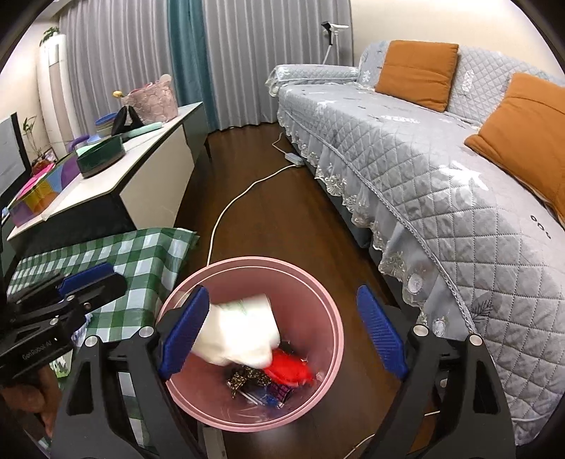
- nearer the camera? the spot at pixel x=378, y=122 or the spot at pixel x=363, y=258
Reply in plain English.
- the spot at pixel x=378, y=122
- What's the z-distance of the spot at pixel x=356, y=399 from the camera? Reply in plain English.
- Estimated at 0.359 m.
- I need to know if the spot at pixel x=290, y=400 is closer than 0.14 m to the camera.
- nope
